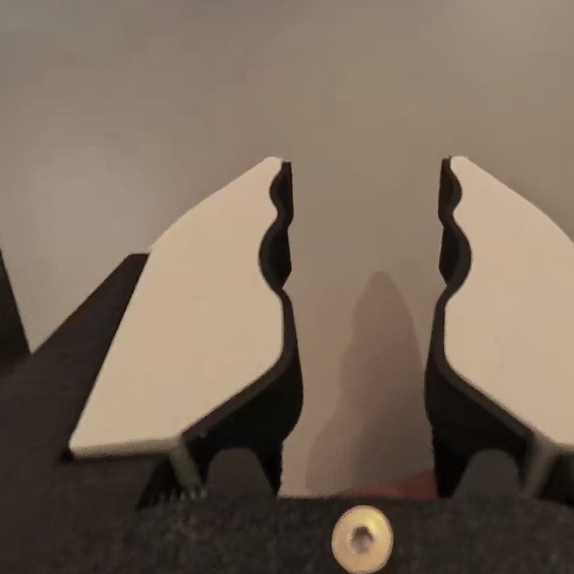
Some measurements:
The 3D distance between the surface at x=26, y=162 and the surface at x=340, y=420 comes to 22 cm.
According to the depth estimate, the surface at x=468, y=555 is 5 cm from the camera.
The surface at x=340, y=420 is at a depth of 18 cm.
